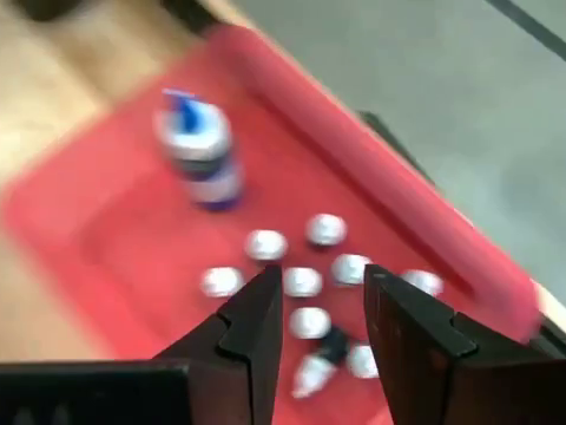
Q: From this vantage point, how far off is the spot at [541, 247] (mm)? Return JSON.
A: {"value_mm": 1148}
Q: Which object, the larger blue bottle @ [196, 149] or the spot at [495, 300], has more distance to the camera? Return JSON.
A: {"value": "spot at [495, 300]"}
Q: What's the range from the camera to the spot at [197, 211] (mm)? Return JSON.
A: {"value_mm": 273}
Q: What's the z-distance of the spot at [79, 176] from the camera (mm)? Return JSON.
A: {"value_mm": 247}
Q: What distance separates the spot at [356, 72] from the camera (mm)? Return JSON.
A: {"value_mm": 1306}
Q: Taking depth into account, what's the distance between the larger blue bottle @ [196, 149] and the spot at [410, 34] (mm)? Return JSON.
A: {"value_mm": 1404}
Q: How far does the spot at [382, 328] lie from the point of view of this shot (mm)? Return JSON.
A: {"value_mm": 87}
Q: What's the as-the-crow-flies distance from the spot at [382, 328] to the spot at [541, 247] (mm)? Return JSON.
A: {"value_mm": 1316}
